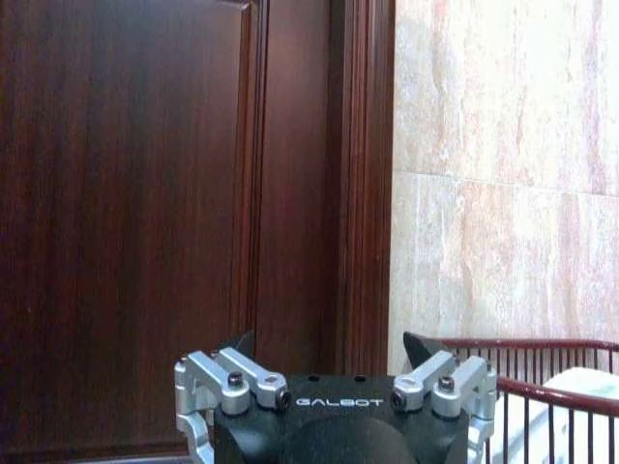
lens-to-spot at pixel (535, 302) distance - 526 millimeters.
the spot at pixel (277, 19) → the spot at pixel (199, 70) length - 148 millimeters.
the spot at pixel (161, 344) z-depth - 496 millimeters.
the spot at pixel (434, 397) camera depth - 127 millimeters.
nearer the camera, the spot at pixel (66, 300) or the spot at pixel (277, 19) - The spot at pixel (66, 300).
the spot at pixel (199, 70) depth - 516 millimeters.
